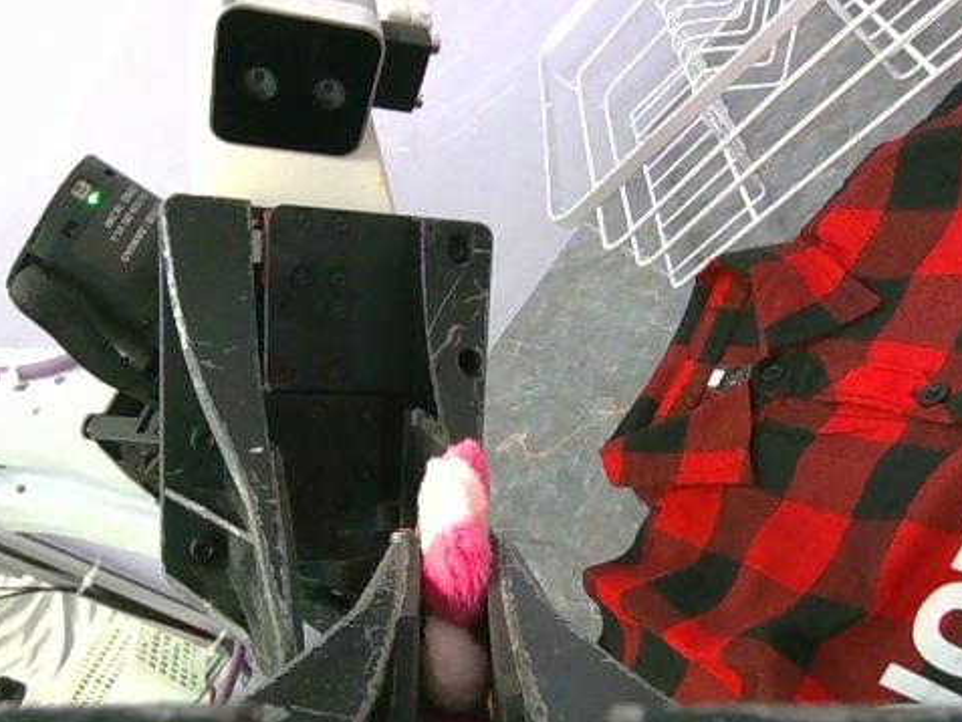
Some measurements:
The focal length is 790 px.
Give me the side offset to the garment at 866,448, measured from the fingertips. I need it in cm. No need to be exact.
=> 18 centimetres to the right.
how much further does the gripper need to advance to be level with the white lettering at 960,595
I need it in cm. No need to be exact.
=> 6 centimetres.
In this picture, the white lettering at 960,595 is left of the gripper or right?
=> Right.
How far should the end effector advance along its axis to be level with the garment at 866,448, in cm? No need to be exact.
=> 14 centimetres.
